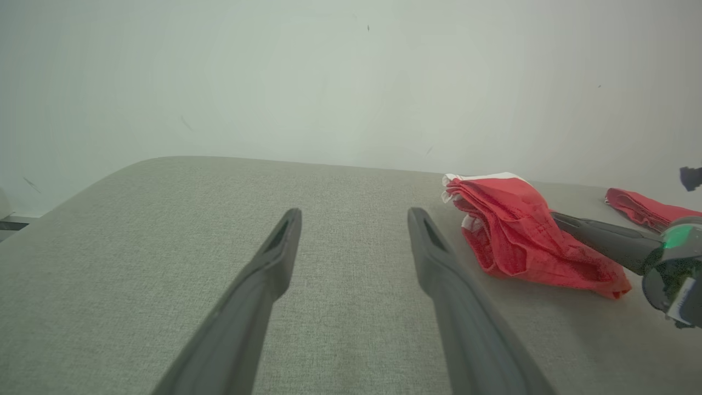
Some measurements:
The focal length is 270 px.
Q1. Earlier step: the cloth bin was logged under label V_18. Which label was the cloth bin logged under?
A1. V_18

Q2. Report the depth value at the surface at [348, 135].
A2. From the lens, the surface at [348, 135] is about 26 inches away.

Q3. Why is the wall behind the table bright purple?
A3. It isn't purple; it's a pale whitish colour.

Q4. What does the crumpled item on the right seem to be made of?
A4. It seems to be made of woven fabric.

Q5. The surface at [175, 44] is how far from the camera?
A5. The camera sees the surface at [175, 44] at a depth of 21 inches.

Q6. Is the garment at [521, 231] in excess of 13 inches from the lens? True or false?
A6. False

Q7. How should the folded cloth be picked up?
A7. Pinch a fold gently and lift slowly.

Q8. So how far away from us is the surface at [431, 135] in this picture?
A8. The surface at [431, 135] has a depth from the camera of 26 inches.

